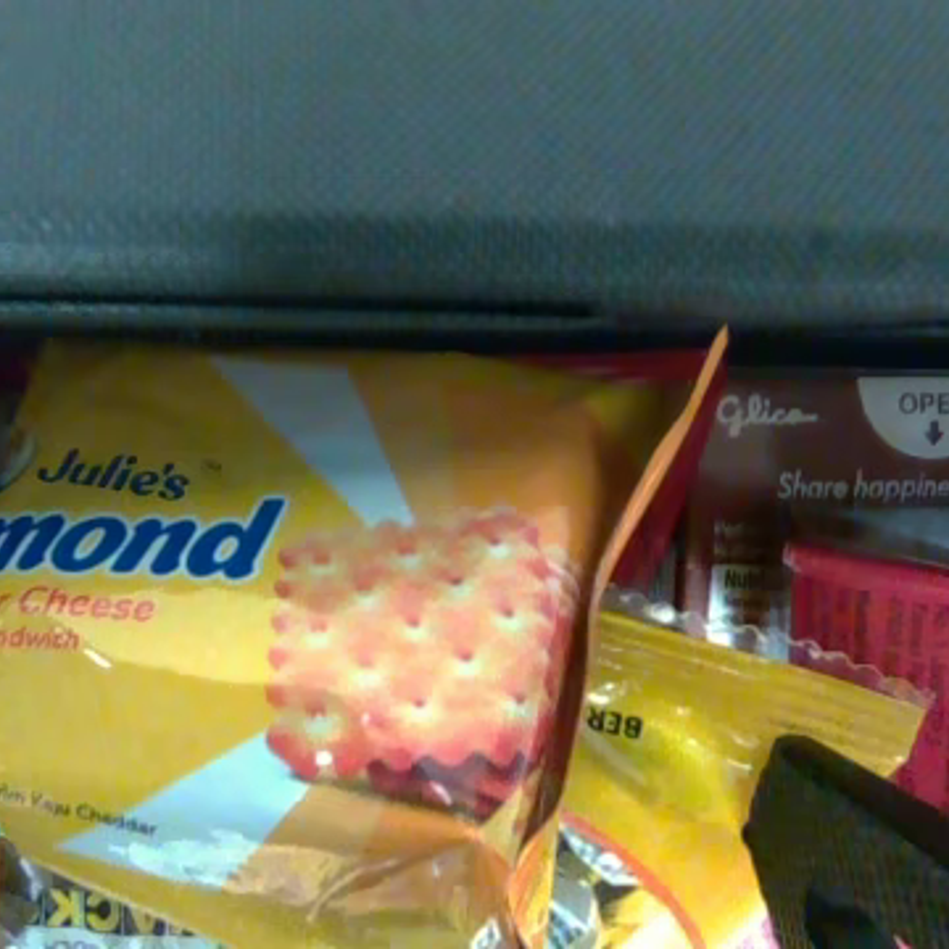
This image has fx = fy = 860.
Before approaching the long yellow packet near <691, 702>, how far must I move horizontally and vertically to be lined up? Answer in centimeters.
right by 3.7 cm, then up by 1.0 cm

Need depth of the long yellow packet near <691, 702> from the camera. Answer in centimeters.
9.2 cm

